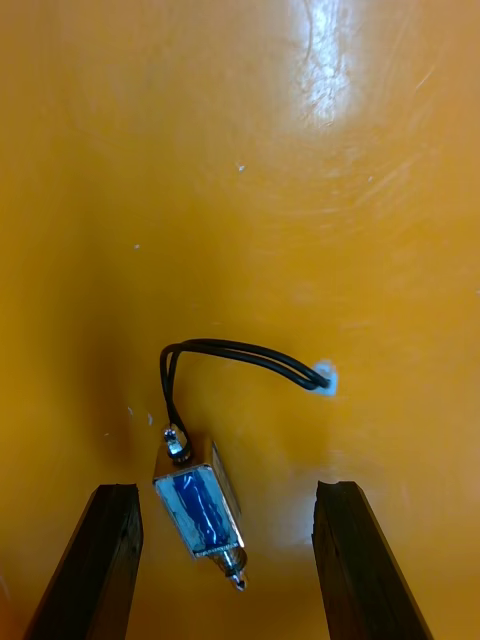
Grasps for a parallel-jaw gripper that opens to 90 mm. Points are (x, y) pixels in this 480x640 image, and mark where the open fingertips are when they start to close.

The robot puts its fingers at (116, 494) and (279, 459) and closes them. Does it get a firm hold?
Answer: Yes

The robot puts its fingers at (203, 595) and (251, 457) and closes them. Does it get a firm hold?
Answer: No

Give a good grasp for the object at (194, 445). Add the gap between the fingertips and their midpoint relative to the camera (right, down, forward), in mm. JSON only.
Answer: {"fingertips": [[148, 520], [272, 479]], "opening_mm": 39, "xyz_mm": [-6, 55, 114]}

